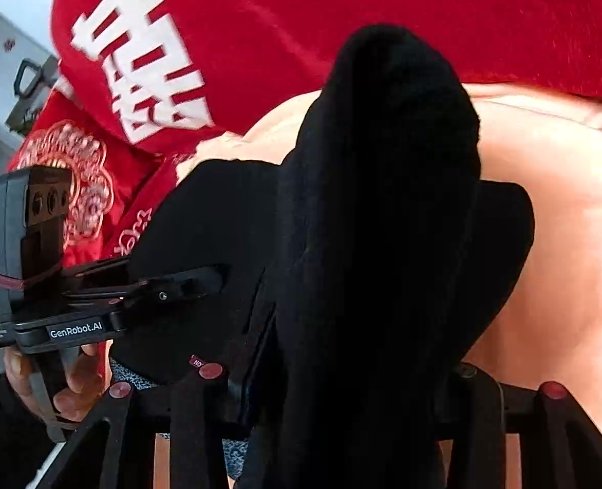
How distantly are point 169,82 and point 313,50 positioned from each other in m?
0.263

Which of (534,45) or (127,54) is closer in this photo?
(534,45)

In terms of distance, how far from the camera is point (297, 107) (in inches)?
12.63

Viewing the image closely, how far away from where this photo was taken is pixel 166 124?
0.508 meters

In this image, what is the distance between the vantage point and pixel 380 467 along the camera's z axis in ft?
0.213

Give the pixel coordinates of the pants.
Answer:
(386,240)

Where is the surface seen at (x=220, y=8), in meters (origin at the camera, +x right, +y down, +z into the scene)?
(-0.108, -0.282, 0.296)

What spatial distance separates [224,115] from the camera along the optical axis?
16.97 inches

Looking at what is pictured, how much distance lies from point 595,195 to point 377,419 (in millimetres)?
158

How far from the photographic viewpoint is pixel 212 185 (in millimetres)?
215

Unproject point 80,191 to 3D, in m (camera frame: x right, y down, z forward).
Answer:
(-0.516, -0.113, 0.597)

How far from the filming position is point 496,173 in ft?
0.517

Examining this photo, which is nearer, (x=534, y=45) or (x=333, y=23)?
(x=534, y=45)

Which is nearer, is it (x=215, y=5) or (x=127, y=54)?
(x=215, y=5)

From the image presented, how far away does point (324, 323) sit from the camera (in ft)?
0.247

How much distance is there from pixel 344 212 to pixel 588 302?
0.128 m

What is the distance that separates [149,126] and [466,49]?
0.555m

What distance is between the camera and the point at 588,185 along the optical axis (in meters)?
0.116
